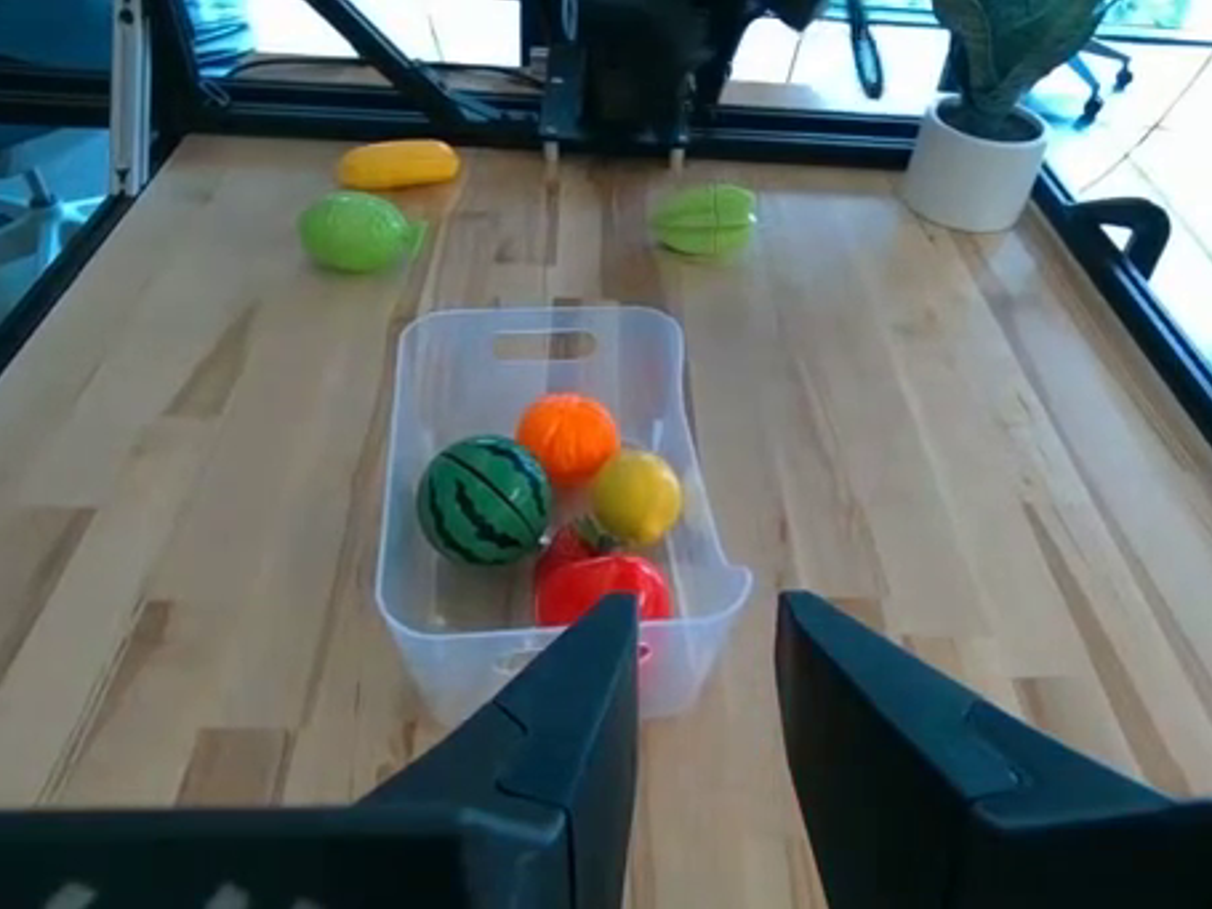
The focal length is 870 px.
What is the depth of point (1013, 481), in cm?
49.2
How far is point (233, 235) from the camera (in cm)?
59.2
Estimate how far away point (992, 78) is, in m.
0.644
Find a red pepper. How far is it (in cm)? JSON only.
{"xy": [600, 569], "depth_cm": 37.4}
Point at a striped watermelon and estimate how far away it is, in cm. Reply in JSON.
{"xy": [480, 486], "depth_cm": 38.8}
